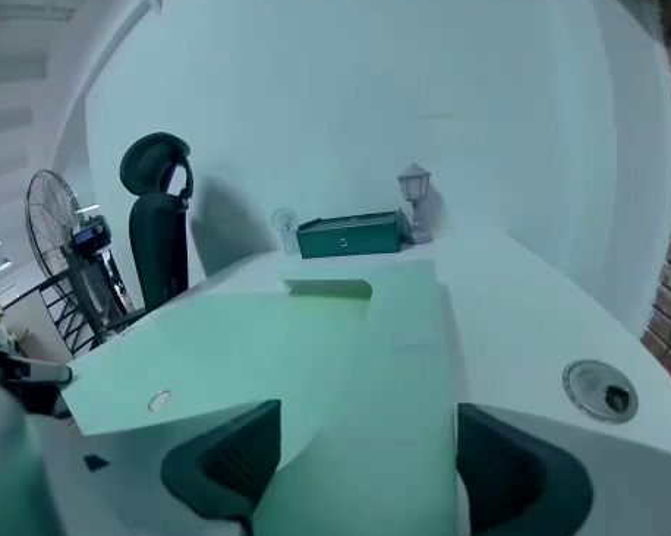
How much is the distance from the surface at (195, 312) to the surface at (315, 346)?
They're about 20.9 cm apart.
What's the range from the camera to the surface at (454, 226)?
52.1 cm from the camera.
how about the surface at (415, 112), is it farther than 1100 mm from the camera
No
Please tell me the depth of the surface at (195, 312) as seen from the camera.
About 27.8 cm.
